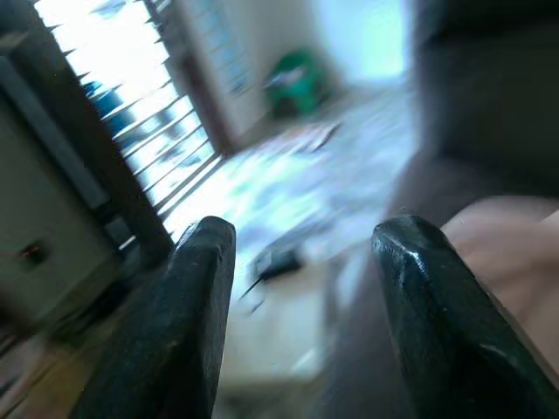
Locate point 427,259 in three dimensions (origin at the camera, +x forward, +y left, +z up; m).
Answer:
(0.072, -0.029, -0.011)

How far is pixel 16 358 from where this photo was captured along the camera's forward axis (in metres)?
0.805

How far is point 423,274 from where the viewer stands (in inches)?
2.69

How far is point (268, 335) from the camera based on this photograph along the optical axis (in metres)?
0.794

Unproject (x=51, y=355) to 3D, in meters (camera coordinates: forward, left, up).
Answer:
(0.818, 0.543, -0.349)

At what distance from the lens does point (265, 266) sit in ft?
3.024

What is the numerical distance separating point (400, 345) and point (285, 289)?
806 millimetres

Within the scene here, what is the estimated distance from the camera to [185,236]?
0.294ft

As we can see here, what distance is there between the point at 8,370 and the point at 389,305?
100.3 cm

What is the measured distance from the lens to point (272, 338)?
789 millimetres

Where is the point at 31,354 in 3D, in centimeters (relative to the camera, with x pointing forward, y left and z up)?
(81.9, 59.0, -34.7)

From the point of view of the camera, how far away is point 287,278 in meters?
0.896

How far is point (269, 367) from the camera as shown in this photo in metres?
0.766

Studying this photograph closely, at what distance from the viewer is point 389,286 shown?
87mm
